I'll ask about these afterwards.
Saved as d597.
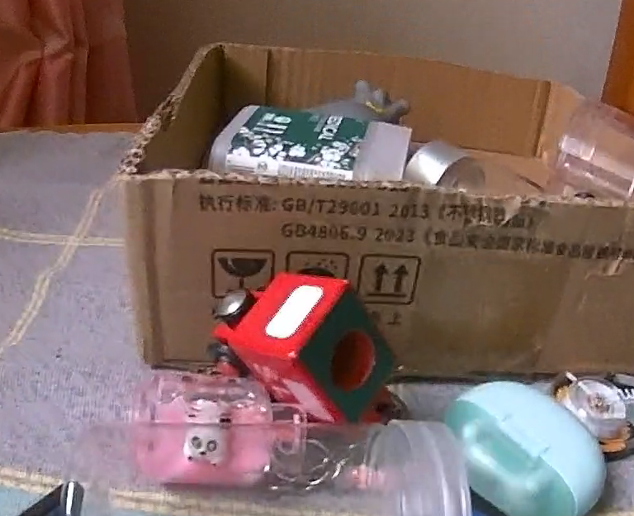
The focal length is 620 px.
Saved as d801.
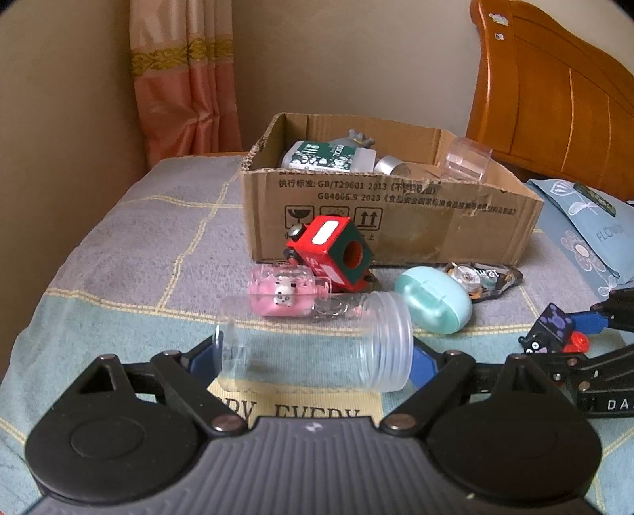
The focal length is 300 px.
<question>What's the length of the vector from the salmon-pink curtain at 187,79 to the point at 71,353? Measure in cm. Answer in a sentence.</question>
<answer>That's roughly 57.2 centimeters.</answer>
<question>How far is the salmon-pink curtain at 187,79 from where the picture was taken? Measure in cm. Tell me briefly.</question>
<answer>Looks like 48.6 centimeters.</answer>
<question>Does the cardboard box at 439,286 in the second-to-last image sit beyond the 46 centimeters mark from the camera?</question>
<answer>No.</answer>
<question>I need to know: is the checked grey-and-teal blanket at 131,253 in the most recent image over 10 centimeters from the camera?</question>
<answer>Yes.</answer>
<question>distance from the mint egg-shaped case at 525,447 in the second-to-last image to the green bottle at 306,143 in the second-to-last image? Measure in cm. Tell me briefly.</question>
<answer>15.4 centimeters or so.</answer>
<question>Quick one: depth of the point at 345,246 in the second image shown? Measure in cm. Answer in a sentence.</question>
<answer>The depth is 16.6 centimeters.</answer>
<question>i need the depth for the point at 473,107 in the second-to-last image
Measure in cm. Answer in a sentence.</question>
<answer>It's 42.5 centimeters away.</answer>
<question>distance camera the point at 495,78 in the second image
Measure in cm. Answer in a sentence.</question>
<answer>I'd estimate 57.1 centimeters.</answer>
